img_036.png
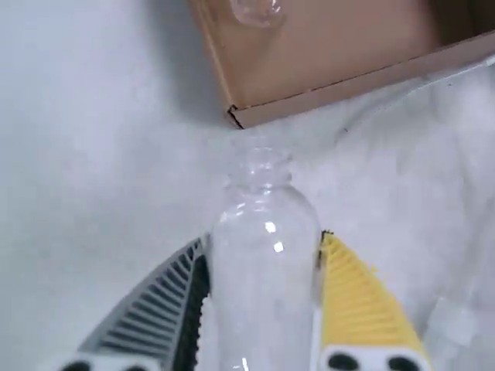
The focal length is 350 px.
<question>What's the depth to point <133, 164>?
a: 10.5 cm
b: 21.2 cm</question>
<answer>b</answer>
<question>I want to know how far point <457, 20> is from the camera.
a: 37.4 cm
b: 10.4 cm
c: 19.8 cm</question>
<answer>c</answer>
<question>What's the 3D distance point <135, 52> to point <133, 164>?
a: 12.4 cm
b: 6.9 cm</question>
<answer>b</answer>
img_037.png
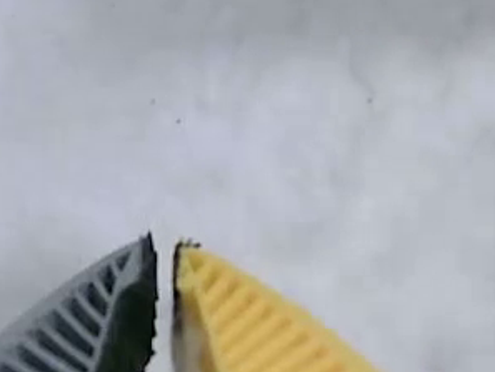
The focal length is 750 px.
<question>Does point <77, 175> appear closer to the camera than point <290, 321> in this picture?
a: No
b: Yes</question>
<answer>a</answer>
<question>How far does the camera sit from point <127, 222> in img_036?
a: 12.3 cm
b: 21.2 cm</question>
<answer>b</answer>
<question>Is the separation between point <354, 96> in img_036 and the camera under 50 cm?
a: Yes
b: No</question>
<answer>a</answer>
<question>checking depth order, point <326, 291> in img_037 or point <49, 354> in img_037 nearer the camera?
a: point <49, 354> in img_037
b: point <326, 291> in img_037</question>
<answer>a</answer>
